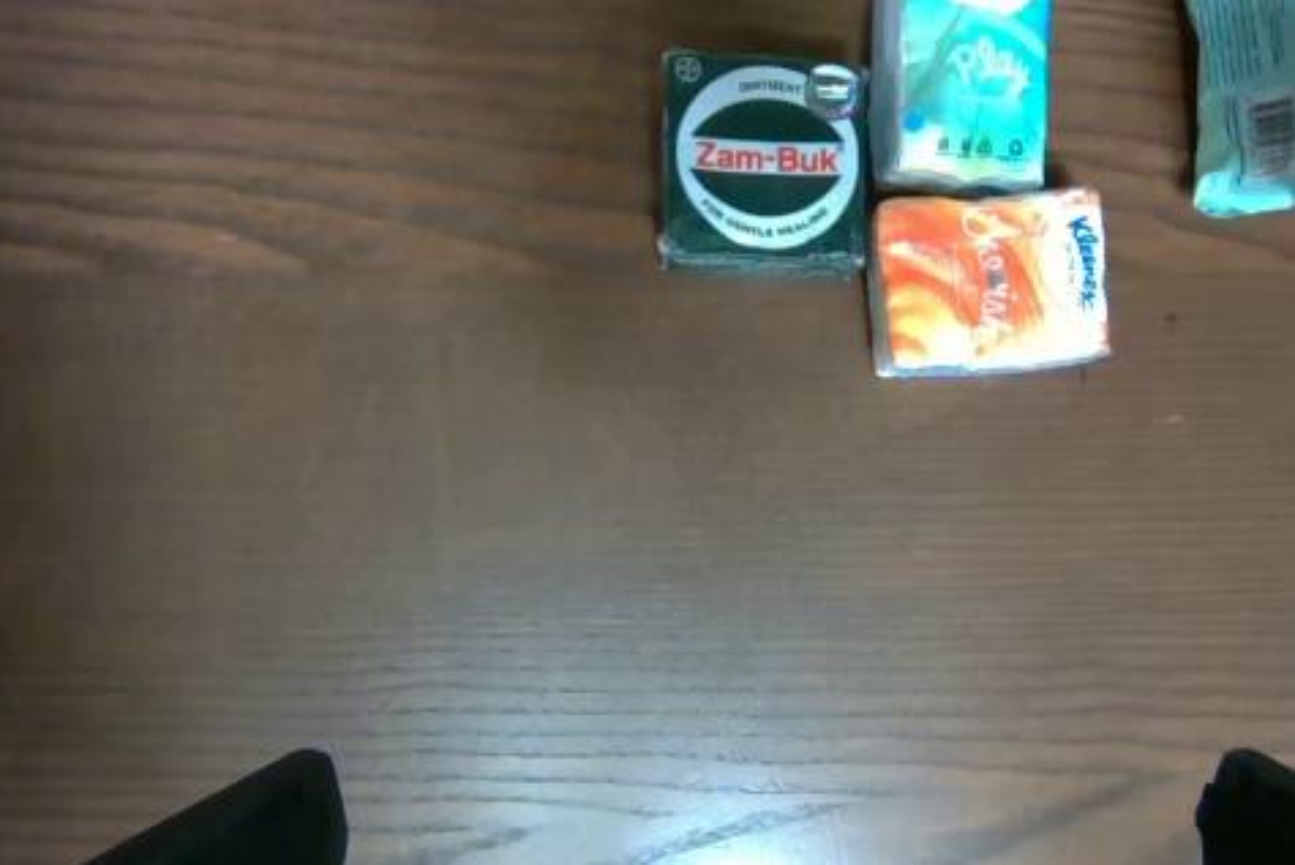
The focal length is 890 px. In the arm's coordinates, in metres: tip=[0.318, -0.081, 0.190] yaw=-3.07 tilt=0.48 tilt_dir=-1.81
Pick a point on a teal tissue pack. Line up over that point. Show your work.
Teal tissue pack: pixel (963, 47)
Where the gripper would land: (671, 590)
Error right in the image ≈ 0.085 m
Error up in the image ≈ 0.168 m
Image right, in the arm's axes = (cos(yaw), sin(yaw)) = (cos(-3.07), sin(-3.07)) = (-0.997, -0.072)
Image up, in the arm's axes = (-sin(yaw), cos(yaw)) = (0.072, -0.997)
Move = error right × image right + error up × image up = 0.085 × (-0.997, -0.072) + 0.168 × (0.072, -0.997) = (-0.073, -0.174) m
Goal = tip + move = (0.318, -0.081) + (-0.073, -0.174) = (0.245, -0.255) m
Length of the move = √((-0.073)² + (-0.174)²) = 0.189 m
Lined up before moving (within 0.02 m)? 0.189 ≥ 0.02, so no
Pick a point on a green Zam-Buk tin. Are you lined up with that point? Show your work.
Green Zam-Buk tin: pixel (764, 115)
Where the gripper would land: (671, 590)
Error right in the image ≈ 0.026 m
Error up in the image ≈ 0.148 m
Image right, in the arm's axes = (cos(yaw), sin(yaw)) = (cos(-3.07), sin(-3.07)) = (-0.997, -0.072)
Image up, in the arm's axes = (-sin(yaw), cos(yaw)) = (0.072, -0.997)
Move = error right × image right + error up × image up = 0.026 × (-0.997, -0.072) + 0.148 × (0.072, -0.997) = (-0.015, -0.149) m
Goal = tip + move = (0.318, -0.081) + (-0.015, -0.149) = (0.303, -0.230) m
Length of the move = √((-0.015)² + (-0.149)²) = 0.150 m
Lined up (within 0.02 m)? 0.150 ≥ 0.02, so no
